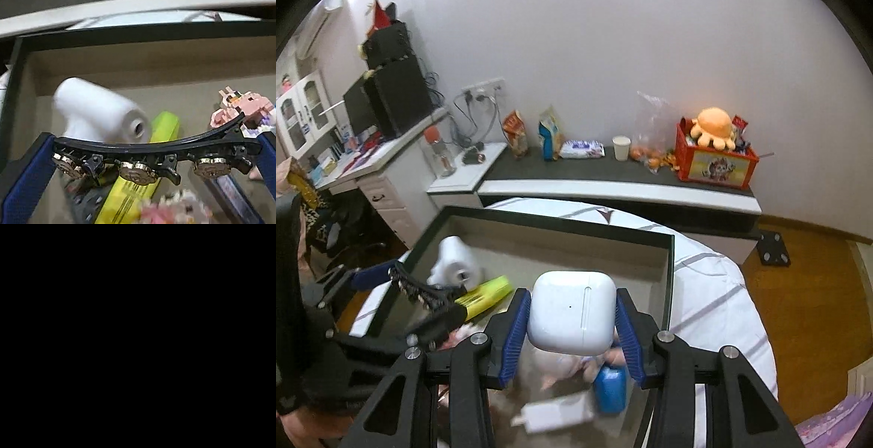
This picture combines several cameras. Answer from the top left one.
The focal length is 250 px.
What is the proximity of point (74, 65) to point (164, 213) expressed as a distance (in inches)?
5.55

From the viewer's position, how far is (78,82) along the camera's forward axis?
16.0 centimetres

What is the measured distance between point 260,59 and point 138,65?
122mm

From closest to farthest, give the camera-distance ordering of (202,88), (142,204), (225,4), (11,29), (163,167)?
(163,167), (142,204), (202,88), (11,29), (225,4)

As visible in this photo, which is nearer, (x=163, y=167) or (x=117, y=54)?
(x=163, y=167)

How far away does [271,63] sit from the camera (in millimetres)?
224

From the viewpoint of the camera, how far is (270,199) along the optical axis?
0.552 ft

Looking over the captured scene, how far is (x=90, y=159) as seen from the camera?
9.9cm

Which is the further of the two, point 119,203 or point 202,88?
point 202,88

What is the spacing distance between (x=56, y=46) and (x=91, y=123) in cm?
8.6

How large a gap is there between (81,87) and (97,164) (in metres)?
0.069

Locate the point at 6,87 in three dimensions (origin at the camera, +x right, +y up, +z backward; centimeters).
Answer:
(-9.3, 1.3, -15.7)

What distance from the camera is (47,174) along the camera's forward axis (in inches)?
3.95

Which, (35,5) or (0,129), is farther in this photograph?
(35,5)

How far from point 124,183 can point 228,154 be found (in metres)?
0.078

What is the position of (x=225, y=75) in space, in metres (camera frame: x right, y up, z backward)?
(0.084, 0.034, -0.224)

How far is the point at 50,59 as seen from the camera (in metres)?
0.200

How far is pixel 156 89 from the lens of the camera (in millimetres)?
221

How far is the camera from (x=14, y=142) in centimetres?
16.1

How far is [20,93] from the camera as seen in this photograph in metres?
0.179

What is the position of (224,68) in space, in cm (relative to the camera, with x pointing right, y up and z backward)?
(8.3, 4.0, -22.3)

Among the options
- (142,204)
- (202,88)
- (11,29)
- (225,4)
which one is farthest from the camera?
(225,4)

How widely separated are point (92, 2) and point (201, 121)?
69.6 centimetres
